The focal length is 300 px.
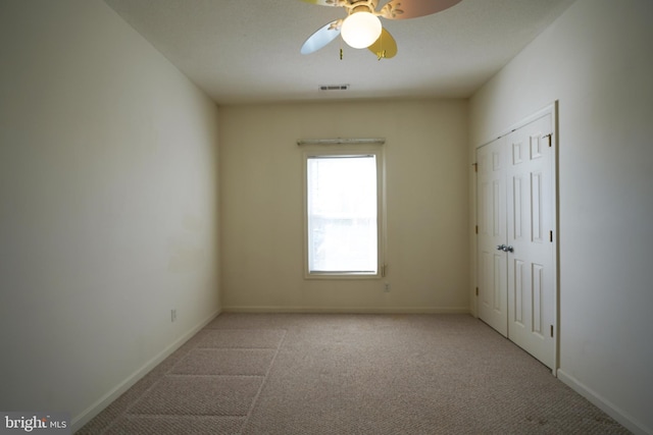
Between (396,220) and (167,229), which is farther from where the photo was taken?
(396,220)

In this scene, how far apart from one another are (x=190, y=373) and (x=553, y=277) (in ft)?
9.93

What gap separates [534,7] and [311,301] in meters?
3.68

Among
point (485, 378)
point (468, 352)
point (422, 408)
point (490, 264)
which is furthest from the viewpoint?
point (490, 264)

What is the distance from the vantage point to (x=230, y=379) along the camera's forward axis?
2.38 meters

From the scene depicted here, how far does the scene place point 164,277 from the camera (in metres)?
2.79

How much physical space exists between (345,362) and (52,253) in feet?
7.31

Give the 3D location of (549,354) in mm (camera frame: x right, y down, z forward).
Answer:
(1824, 1118, 2484)

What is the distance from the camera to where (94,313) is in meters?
1.99

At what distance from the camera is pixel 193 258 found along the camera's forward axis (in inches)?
132

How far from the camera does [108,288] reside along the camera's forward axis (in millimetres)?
2117

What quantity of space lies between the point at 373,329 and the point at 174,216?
2.45 metres

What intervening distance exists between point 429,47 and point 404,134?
1365mm

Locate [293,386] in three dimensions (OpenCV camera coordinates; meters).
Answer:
(-0.25, 1.27, 2.27)

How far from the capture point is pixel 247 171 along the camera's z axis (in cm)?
413

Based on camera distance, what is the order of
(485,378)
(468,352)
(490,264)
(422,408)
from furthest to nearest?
(490,264) → (468,352) → (485,378) → (422,408)

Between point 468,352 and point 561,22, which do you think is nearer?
point 561,22

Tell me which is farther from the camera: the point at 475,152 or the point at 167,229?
the point at 475,152

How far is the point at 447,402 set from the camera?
2055 millimetres

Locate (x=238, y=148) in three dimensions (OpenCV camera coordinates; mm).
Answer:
(-1202, -945, 4137)

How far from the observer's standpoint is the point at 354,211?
4121mm

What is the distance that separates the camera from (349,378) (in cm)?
239

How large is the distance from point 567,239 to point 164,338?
3458 millimetres
